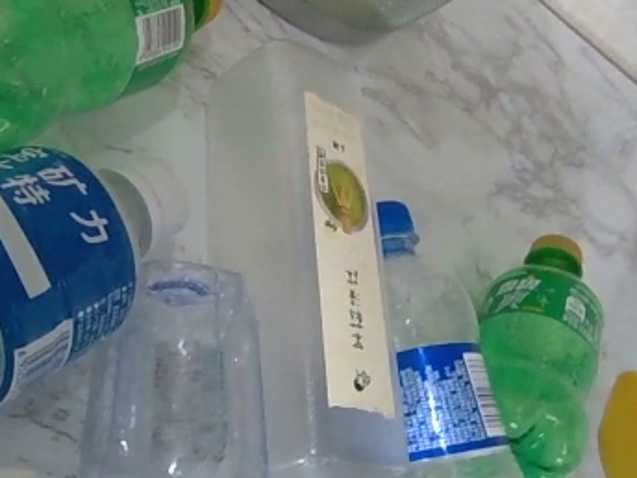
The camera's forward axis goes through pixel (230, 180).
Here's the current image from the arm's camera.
Q1. The camera defines the axes x right, y down, z forward. What's the position of the blue label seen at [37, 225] relative to it in meters?
A1. (-0.049, 0.011, 0.185)

Q2. What is the camera-relative position of the green bottle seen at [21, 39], in meters, with the axes x right, y down, z forward?
A2. (-0.061, -0.041, 0.210)

